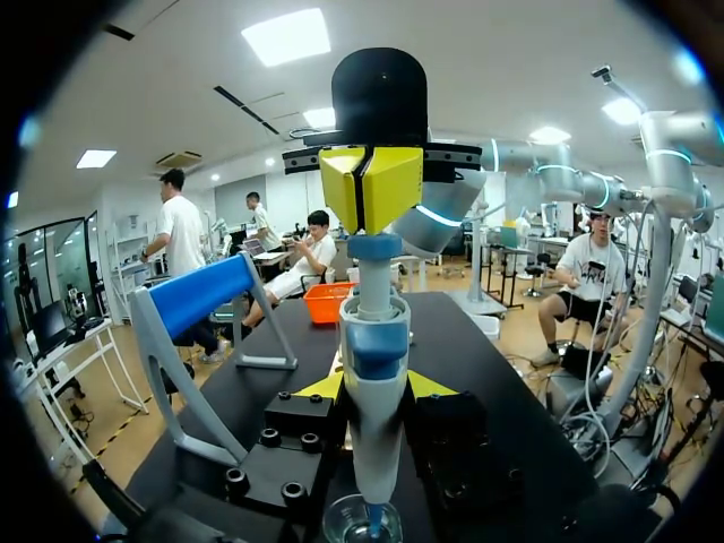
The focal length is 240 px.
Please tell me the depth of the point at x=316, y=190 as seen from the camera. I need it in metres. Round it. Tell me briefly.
Looks like 5.2 metres.
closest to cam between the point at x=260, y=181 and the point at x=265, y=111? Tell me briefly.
Going with the point at x=265, y=111.
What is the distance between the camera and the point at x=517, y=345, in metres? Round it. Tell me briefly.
Close to 1.8 metres.
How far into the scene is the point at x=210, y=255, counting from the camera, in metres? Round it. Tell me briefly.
2.5 metres or so.
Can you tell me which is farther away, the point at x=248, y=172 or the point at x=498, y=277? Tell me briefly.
The point at x=248, y=172, I'd say.
